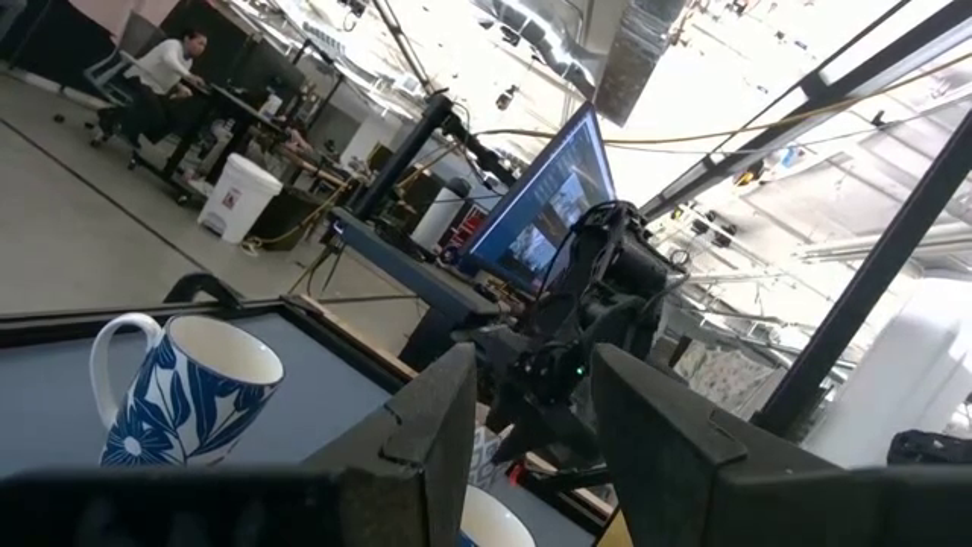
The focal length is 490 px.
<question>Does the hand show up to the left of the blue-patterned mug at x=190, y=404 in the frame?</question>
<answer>no</answer>
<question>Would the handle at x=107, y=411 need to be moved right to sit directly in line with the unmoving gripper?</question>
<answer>yes</answer>
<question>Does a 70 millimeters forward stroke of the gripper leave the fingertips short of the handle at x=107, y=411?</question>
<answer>yes</answer>
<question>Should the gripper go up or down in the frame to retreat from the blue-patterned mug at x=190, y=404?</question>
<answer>up</answer>
